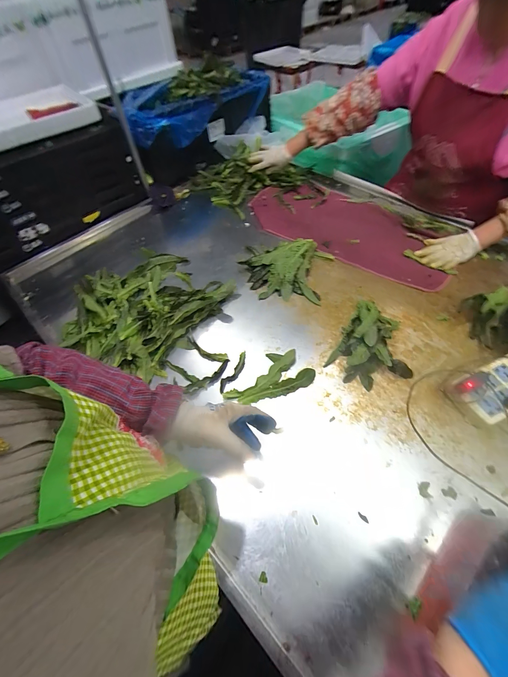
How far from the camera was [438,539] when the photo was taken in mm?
459

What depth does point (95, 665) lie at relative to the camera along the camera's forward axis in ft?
0.511

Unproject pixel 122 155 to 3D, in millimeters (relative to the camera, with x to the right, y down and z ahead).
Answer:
(-402, -561, 857)

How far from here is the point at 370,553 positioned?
17.77 inches

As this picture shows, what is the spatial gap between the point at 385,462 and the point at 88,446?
0.497 meters

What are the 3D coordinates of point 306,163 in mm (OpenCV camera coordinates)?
(202, -676, 1083)

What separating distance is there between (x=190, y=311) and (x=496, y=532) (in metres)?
0.705

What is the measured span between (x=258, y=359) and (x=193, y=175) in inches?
31.05

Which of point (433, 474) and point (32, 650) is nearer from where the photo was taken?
point (32, 650)

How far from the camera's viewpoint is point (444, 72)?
0.703 metres

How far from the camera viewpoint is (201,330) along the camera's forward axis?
0.687m

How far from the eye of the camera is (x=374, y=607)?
0.410 meters

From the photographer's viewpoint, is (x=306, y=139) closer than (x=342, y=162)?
Yes

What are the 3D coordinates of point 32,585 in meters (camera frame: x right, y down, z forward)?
(-0.124, 0.138, 0.156)

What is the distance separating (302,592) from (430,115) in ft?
3.665

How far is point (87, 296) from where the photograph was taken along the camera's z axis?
28.08 inches

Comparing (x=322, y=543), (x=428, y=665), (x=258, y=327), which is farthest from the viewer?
(x=258, y=327)

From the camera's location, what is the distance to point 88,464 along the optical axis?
0.789 ft

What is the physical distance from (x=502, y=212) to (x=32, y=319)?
128.2 centimetres

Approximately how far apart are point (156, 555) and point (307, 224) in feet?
3.081

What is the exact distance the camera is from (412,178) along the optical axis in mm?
873

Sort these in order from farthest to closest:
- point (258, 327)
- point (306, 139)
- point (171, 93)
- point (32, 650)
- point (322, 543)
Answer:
1. point (171, 93)
2. point (306, 139)
3. point (258, 327)
4. point (322, 543)
5. point (32, 650)

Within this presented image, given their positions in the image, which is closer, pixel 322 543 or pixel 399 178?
pixel 322 543
